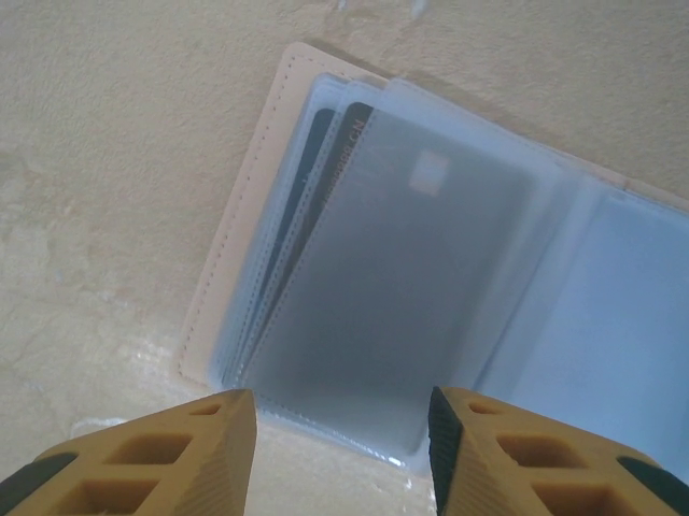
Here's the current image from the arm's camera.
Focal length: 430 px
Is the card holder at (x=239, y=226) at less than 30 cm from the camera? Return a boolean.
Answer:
true
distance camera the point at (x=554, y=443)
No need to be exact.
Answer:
7 cm
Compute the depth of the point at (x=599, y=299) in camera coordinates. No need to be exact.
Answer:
12 cm
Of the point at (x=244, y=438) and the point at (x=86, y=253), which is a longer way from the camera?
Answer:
the point at (x=86, y=253)
